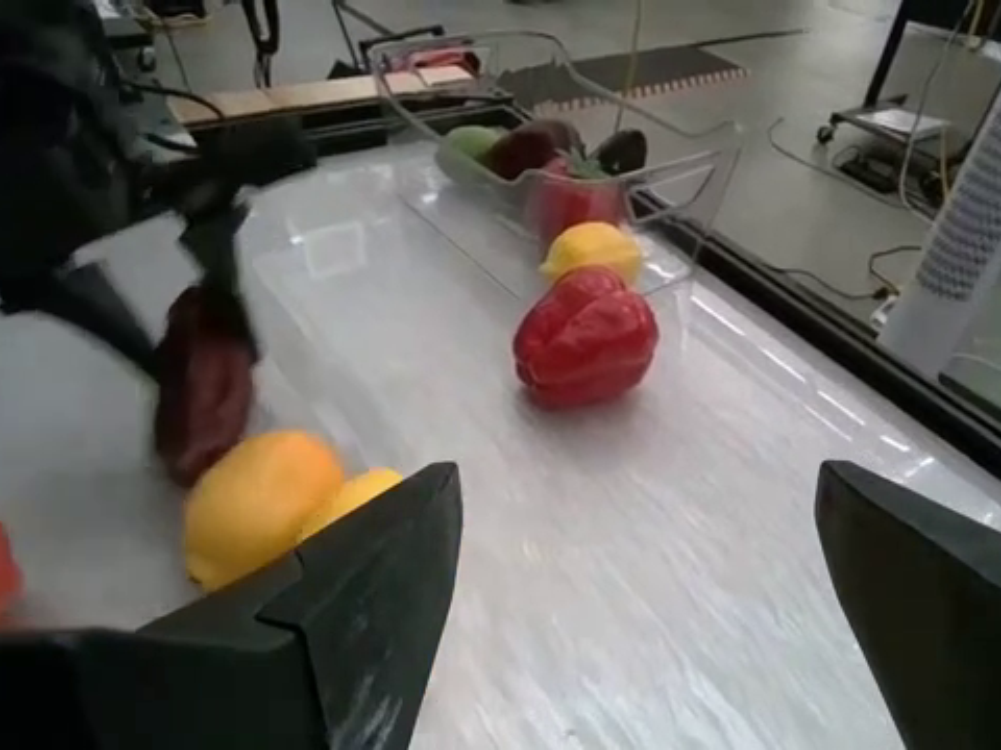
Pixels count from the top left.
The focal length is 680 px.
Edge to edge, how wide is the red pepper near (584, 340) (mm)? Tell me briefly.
The width across the red pepper near (584, 340) works out to 80 millimeters.
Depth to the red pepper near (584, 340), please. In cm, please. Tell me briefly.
Along the camera's viewing axis, the red pepper near (584, 340) is 35.6 centimeters out.
